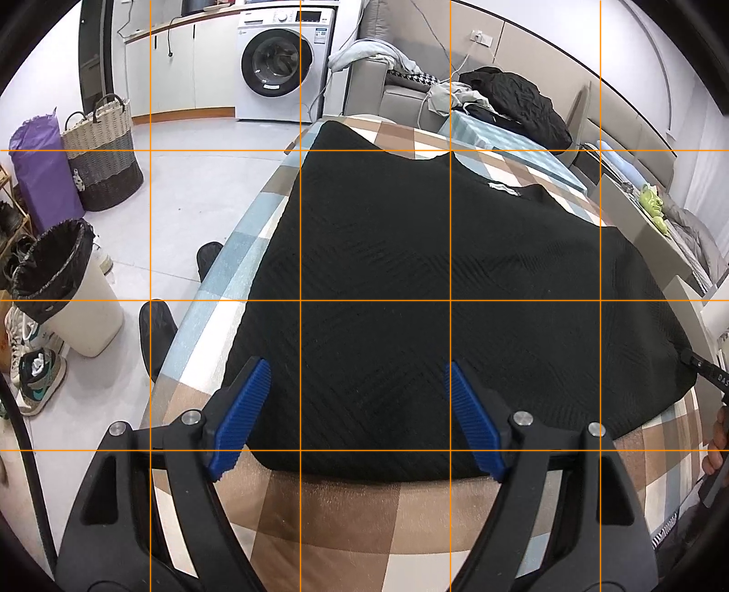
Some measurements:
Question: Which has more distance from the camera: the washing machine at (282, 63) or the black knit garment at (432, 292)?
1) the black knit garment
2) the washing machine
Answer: 2

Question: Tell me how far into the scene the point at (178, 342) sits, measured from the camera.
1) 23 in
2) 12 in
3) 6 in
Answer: 3

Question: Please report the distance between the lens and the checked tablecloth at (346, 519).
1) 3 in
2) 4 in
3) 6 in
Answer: 2

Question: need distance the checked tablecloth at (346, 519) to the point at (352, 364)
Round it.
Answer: 3 in

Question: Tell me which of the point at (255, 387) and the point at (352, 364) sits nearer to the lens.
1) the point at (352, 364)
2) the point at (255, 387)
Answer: 2

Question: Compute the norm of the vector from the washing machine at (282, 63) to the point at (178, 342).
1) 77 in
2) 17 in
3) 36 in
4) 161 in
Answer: 1

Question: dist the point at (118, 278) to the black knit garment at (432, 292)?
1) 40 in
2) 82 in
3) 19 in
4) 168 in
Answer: 1

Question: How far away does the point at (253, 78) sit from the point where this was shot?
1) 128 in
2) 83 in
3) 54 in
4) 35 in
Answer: 3

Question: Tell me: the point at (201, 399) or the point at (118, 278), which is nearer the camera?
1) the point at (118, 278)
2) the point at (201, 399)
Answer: 2

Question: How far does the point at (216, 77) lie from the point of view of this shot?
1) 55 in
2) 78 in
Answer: 1

